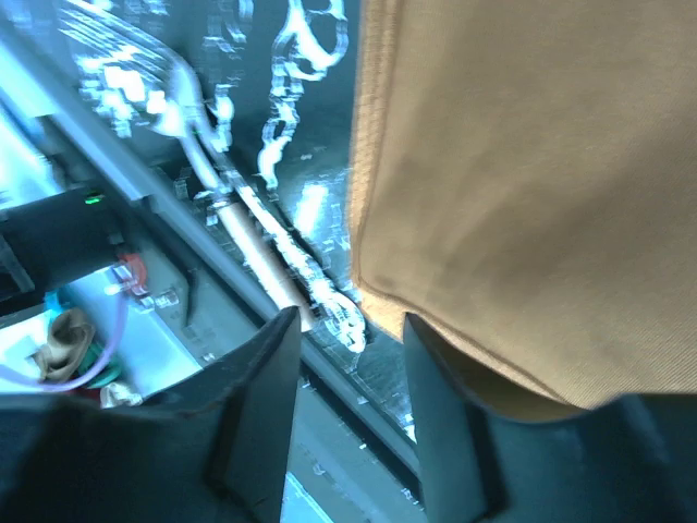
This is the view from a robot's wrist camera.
How far from the camera would you say the surface at <429, 50> is?
A) 0.122m
B) 0.057m

A

How much is the distance from the surface at <365, 366> to the surface at <419, 145>?
A) 0.057m
B) 0.117m

B

i need the depth for the surface at <419, 145>
A) 0.050m
B) 0.070m
C) 0.138m
D) 0.098m

C

Looking at this photo, is the surface at <365, 366> farther from the camera than the surface at <318, 17>?
A) No
B) Yes

B

From where the camera sits, does the surface at <513, 282> lie nearer than the surface at <516, 138>?
A) No
B) Yes

A

Can you tell how far the surface at <478, 167> is from the camera?
A) 0.252m
B) 0.129m

B

what is distance between the surface at <318, 17> and the surface at <429, 50>
A) 0.025m
B) 0.078m
C) 0.044m
D) 0.140m

C

